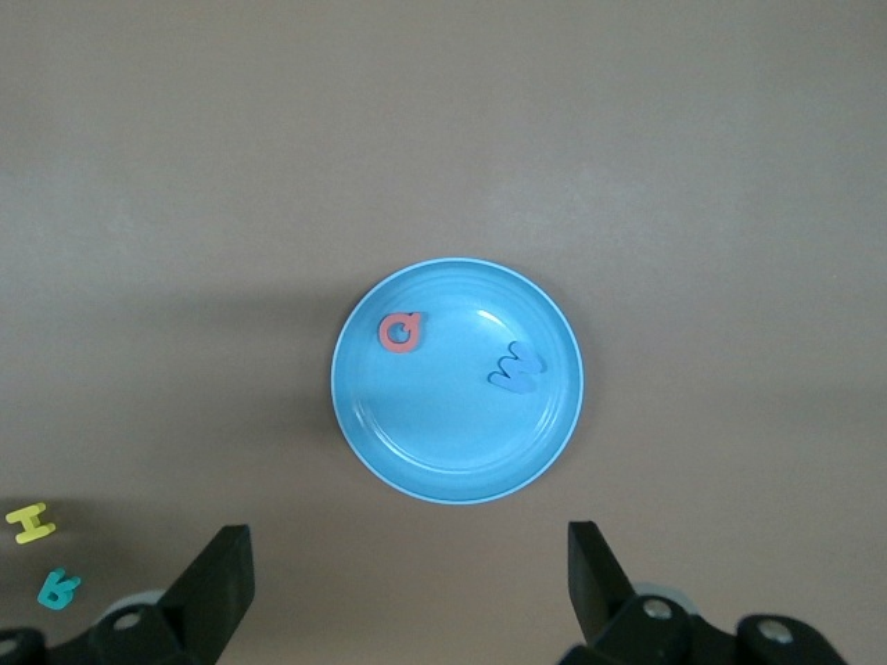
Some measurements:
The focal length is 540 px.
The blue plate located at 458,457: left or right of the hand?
Right
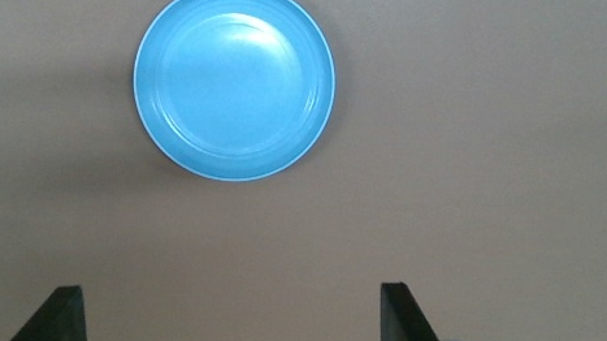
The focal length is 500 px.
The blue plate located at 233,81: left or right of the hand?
Left
